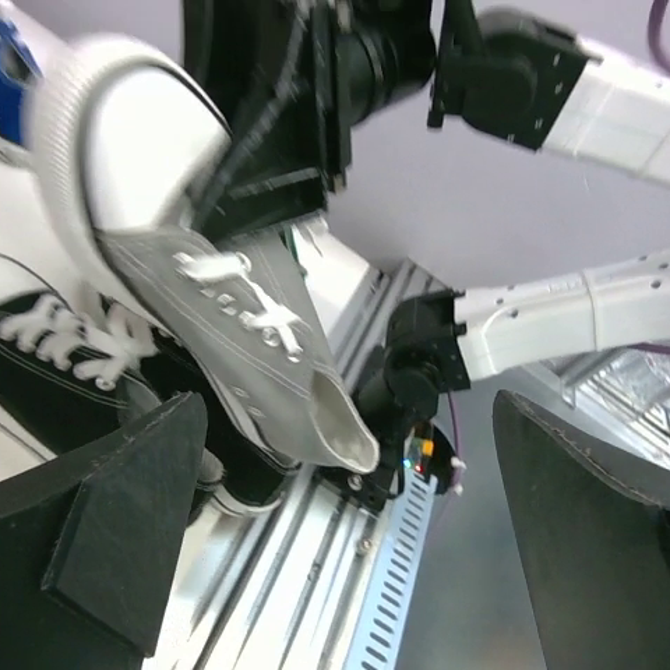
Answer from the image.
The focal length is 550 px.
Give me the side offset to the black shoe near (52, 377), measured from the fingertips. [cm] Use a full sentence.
The left/right displacement of the black shoe near (52, 377) relative to the tool tip is 19.1 centimetres left.
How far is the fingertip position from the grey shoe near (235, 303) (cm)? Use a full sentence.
The distance separating the grey shoe near (235, 303) from the fingertips is 10.9 centimetres.
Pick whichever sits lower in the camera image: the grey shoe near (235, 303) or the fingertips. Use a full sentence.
The fingertips are lower in the camera image.
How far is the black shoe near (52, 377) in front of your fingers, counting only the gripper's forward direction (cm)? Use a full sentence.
The approach-axis offset between the TCP and the black shoe near (52, 377) is 12.2 centimetres.
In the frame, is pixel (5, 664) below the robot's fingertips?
Yes.
